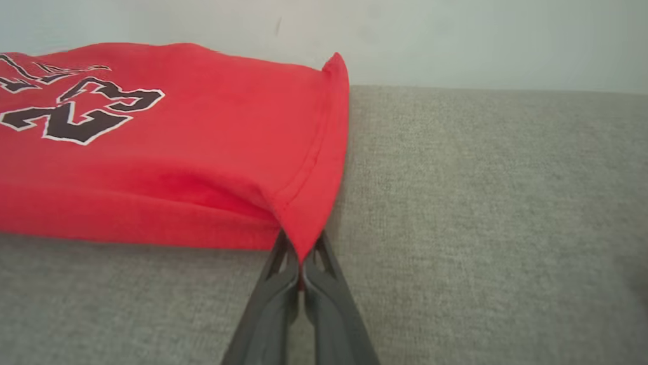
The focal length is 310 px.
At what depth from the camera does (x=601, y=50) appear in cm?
33.9

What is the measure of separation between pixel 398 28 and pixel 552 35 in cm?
15.6

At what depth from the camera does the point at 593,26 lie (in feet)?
1.072

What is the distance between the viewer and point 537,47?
34.8 cm

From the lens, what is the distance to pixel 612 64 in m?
0.345

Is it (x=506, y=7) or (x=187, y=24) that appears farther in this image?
(x=187, y=24)

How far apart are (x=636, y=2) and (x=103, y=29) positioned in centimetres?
58.4

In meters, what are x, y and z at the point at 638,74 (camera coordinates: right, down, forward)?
(0.336, -0.116, 0.345)

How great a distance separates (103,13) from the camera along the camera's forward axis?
1.280ft

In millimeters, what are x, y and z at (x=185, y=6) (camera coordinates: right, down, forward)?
(-160, -201, 376)

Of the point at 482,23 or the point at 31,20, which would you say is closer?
the point at 482,23

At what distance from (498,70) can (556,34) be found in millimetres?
60

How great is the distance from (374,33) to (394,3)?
0.034m

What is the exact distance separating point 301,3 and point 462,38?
0.176 m

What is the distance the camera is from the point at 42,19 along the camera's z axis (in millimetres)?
404

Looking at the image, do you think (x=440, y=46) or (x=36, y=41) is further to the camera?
(x=36, y=41)

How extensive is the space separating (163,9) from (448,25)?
1.056 ft

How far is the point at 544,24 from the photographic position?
334mm

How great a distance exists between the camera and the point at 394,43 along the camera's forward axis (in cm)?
36.9

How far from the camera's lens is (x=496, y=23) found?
34.1cm

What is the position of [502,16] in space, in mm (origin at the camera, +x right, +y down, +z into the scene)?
(179, -165, 337)
